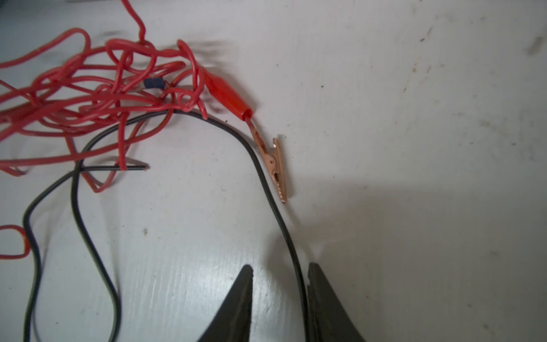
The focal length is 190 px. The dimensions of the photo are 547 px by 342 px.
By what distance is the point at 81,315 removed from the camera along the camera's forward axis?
0.134 m

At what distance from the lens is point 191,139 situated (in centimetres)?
12.7

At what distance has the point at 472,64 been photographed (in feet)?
0.307

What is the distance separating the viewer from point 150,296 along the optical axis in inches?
4.83

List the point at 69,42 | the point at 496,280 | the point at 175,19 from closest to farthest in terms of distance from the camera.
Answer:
1. the point at 496,280
2. the point at 175,19
3. the point at 69,42

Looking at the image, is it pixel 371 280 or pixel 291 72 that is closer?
pixel 371 280

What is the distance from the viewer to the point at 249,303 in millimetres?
83

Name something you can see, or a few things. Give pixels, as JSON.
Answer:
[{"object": "black cable", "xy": [282, 226]}]

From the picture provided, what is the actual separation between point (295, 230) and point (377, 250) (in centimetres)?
4.2

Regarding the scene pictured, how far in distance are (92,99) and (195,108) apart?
0.057m

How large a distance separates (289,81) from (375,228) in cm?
9.0

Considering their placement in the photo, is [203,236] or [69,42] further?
[69,42]

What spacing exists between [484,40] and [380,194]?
0.087 metres

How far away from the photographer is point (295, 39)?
0.384 ft

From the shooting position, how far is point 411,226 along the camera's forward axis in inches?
3.65

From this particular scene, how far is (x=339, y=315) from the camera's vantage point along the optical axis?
0.064 meters

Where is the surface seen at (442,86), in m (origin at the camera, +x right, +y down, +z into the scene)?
(0.081, -0.037, 0.096)

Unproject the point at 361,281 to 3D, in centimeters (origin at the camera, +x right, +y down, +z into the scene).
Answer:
(4.0, 5.4, 9.5)
